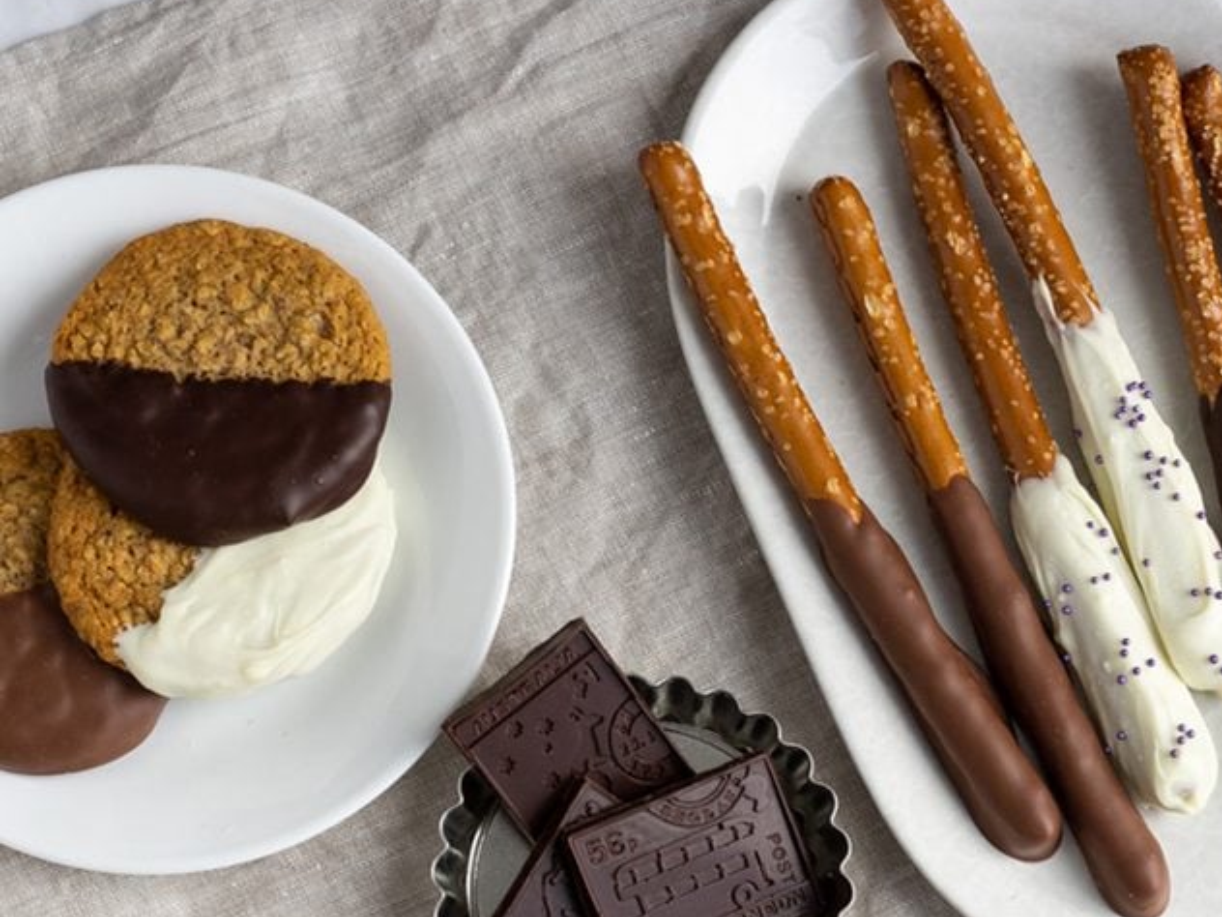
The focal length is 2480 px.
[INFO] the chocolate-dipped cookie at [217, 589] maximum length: 0.075m
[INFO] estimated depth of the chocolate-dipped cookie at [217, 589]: 0.582m
